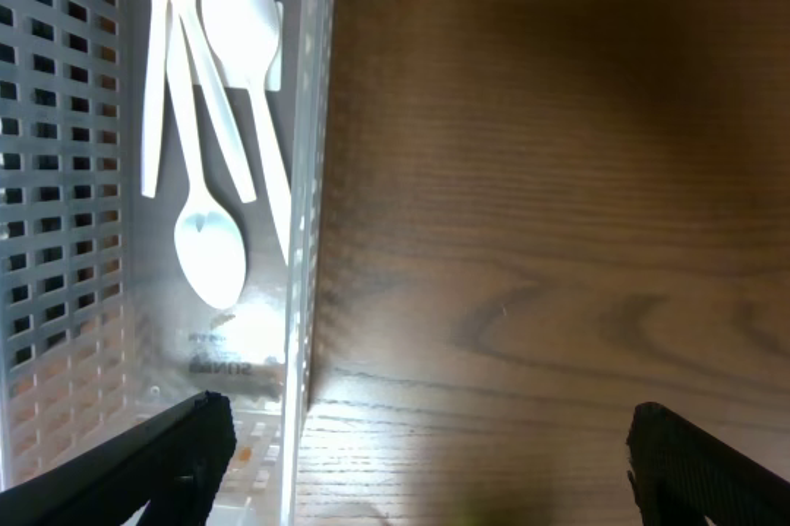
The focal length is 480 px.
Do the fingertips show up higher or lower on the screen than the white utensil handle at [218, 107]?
lower
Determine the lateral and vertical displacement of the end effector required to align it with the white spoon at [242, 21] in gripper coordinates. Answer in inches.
4 in to the left, 3 in up
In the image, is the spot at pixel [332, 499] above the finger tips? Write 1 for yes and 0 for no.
0
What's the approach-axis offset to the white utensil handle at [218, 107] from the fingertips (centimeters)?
about 19 cm
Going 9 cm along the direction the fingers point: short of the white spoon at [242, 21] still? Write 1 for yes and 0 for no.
1
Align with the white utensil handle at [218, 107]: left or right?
left
